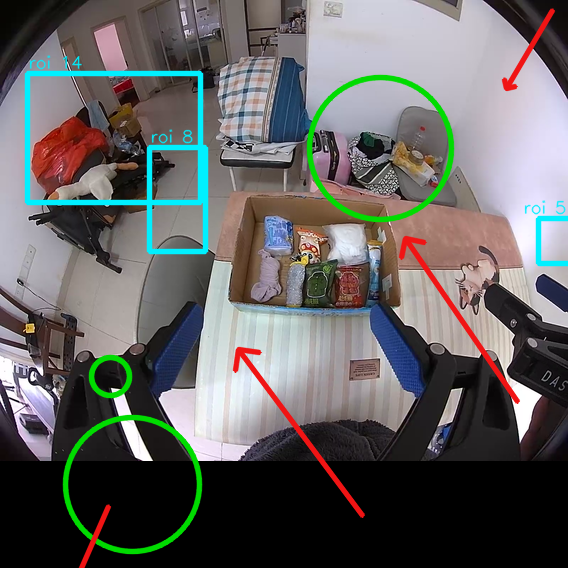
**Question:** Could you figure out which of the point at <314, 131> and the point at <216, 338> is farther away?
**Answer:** point at <314, 131>

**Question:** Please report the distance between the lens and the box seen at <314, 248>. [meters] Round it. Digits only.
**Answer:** 0.50

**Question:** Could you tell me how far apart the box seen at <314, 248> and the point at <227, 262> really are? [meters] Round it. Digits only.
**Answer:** 0.21

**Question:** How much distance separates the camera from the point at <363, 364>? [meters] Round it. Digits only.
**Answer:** 0.41

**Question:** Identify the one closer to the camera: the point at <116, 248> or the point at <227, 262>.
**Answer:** point at <227, 262>

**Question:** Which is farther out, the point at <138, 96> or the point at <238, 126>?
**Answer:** point at <138, 96>

